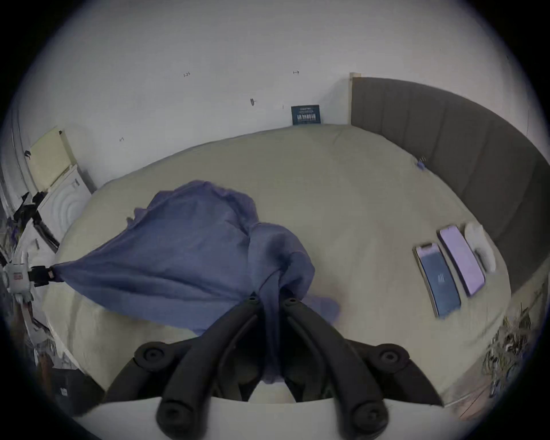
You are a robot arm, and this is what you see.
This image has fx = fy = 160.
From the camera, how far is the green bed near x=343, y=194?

The green bed near x=343, y=194 sits about 34.2 centimeters away.

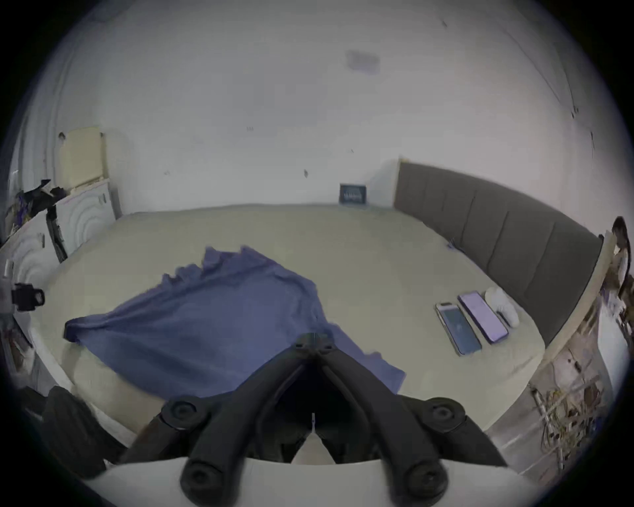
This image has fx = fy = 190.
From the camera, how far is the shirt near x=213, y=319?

The shirt near x=213, y=319 sits about 30.4 centimeters away.

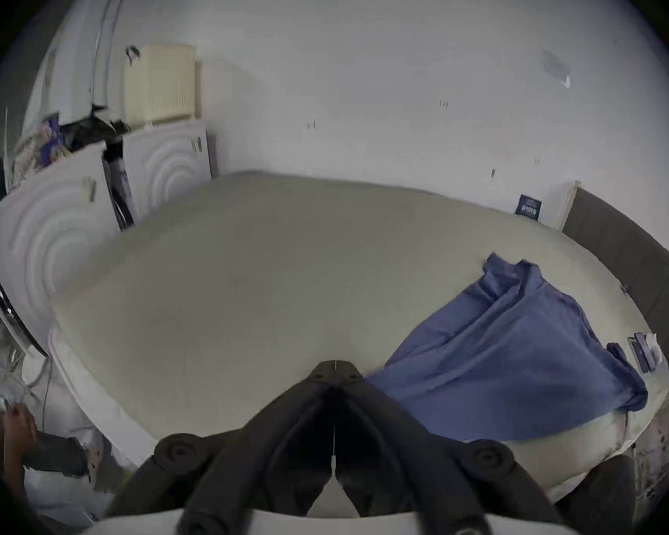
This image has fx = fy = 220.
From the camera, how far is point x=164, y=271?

Point x=164, y=271 sits about 38.1 centimeters away.

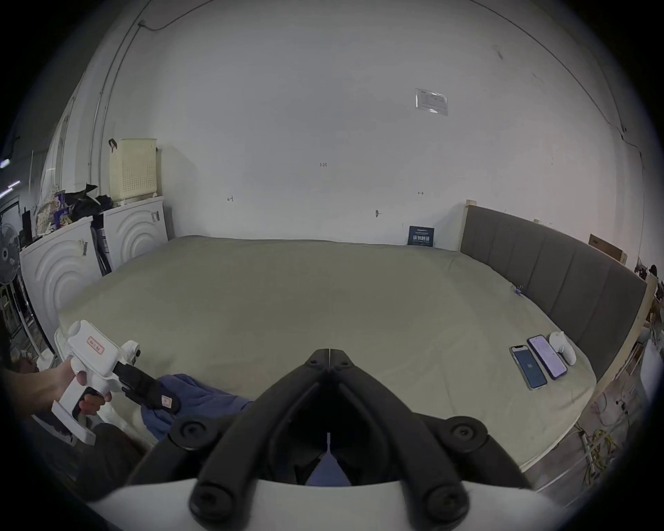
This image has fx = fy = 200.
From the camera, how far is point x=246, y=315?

Point x=246, y=315 sits about 48.5 centimeters away.

